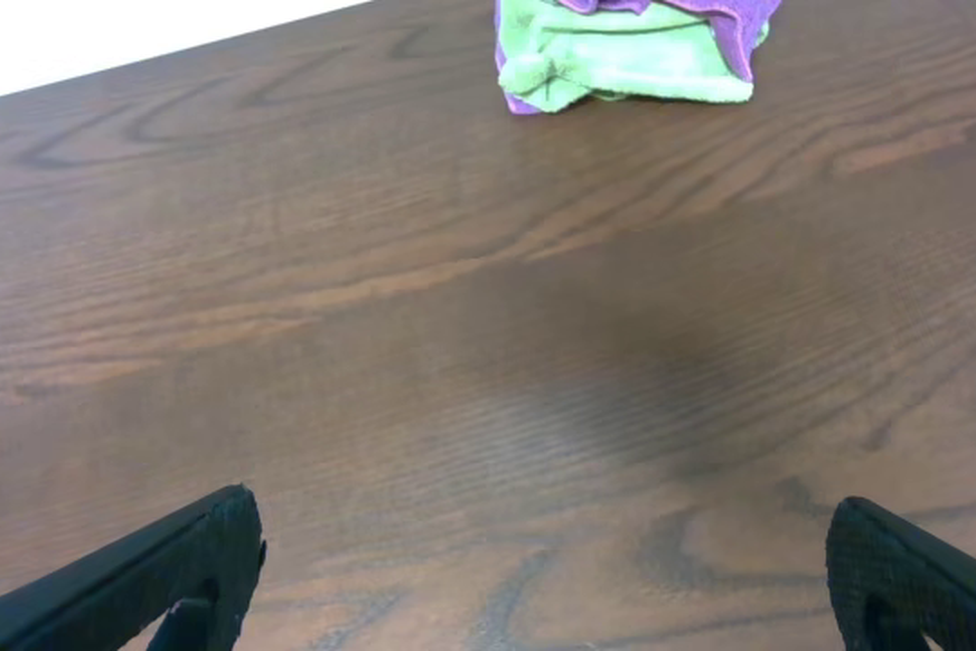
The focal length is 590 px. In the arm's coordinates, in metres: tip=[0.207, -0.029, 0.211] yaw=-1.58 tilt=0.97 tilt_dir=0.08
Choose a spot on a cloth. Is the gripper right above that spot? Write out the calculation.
Cloth: pixel (610, 55)
Going straight down, the gripper lands at: (595, 625)
Gap right in the image ≈ 0.027 m
Gap up in the image ≈ 0.354 m
Image right, in the arm's axes = (cos(yaw), sin(yaw)) = (cos(-1.58), sin(-1.58)) = (-0.009, -1.000)
Image up, in the arm's axes = (-sin(yaw), cos(yaw)) = (1.000, -0.009)
Move = gap right × image right + gap up × image up = 0.027 × (-0.009, -1.000) + 0.354 × (1.000, -0.009) = (0.354, -0.030) m
Target = tip + move = (0.207, -0.029) + (0.354, -0.030) = (0.561, -0.059) m
Length of the move = √(0.354² + (-0.030)²) = 0.355 m
Lined up (within 0.02 m)? 0.355 ≥ 0.02, so no
